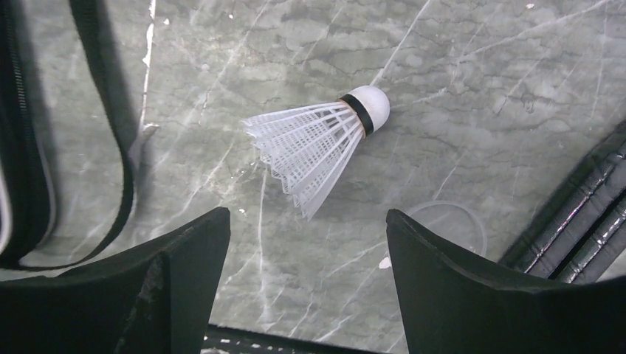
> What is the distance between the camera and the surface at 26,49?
~181 mm
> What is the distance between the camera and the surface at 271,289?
~224 mm
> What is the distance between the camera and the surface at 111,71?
~186 mm
